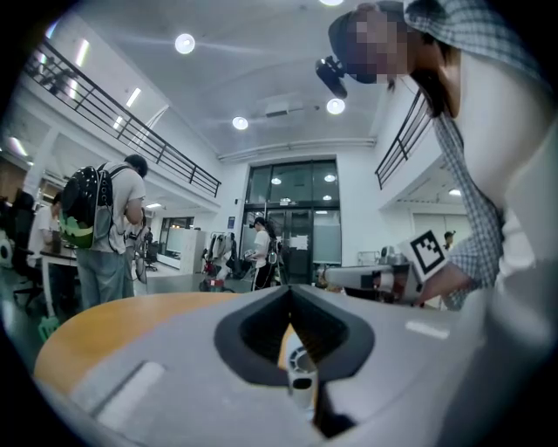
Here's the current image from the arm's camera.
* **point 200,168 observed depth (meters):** 3.276
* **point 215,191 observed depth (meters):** 3.952
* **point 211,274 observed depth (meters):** 3.059
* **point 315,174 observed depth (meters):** 3.732
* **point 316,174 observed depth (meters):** 3.728
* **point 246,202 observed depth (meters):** 3.944
